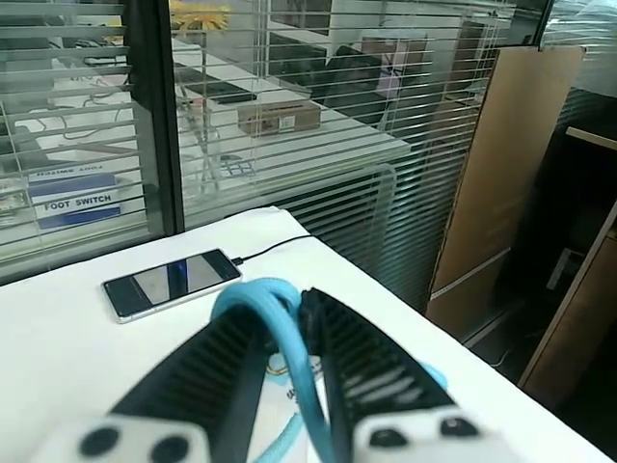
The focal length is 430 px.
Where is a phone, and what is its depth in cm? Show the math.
Location: (138, 294)
Edge pixels: (111, 303), (232, 263)
Size in the image = √((232 − 111)² + (303 − 263)²) = 127 px
Physical size ≈ 15.6 cm
Distance from the camera = focal length × physical size / size in the image = 430 × 15.6 / 127 = 52.8 cm
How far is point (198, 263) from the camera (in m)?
0.597
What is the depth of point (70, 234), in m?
0.609
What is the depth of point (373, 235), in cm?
106.3
